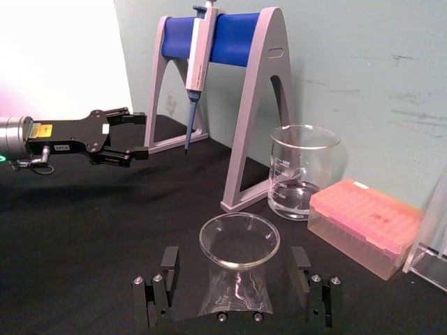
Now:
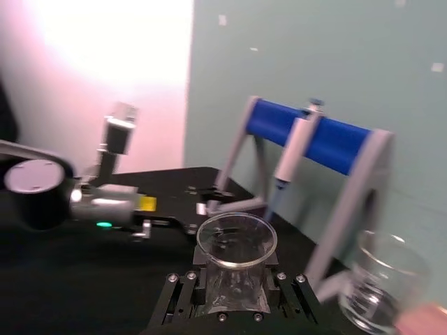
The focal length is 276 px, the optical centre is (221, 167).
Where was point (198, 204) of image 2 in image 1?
[103, 125]
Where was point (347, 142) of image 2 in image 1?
[242, 31]
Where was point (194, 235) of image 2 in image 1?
[97, 153]
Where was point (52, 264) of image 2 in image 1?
out of view
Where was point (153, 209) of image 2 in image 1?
[49, 134]
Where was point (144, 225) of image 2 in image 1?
[43, 152]
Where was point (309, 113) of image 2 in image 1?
[205, 11]
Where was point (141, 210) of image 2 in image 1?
[36, 137]
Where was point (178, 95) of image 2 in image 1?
[110, 46]
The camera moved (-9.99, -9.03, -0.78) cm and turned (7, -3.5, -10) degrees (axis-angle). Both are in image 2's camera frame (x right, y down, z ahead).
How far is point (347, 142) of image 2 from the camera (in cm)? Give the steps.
In image 1: (242, 31)
Lens distortion: small
Without the rotation = (242, 31) rotated by (-7, 3.5, 10) degrees = (277, 76)
Shift in x = 277 - 347 = -70 px
Pixels from centre = 277 - 221 = 56 px
Depth = (focal length * move right - pixels from centre * move ahead) / shift = (276 * (-9.99) - 56 * (-0.78)) / (-70) = (-2757.24 - (-43.68)) / (-70) = -2713.56 / (-70) = 38.8 cm
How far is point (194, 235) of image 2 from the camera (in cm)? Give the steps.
In image 1: (97, 153)
Lens distortion: small
Without the rotation = (97, 153) rotated by (-7, 3.5, 10) degrees = (118, 167)
Shift in x = 118 - 194 = -76 px
Pixels from centre = 118 - 221 = -103 px
Depth = (focal length * move right - pixels from centre * move ahead) / shift = (276 * (-9.99) - (-103) * (-0.78)) / (-76) = (-2757.24 - 80.34) / (-76) = -2837.58 / (-76) = 37.3 cm
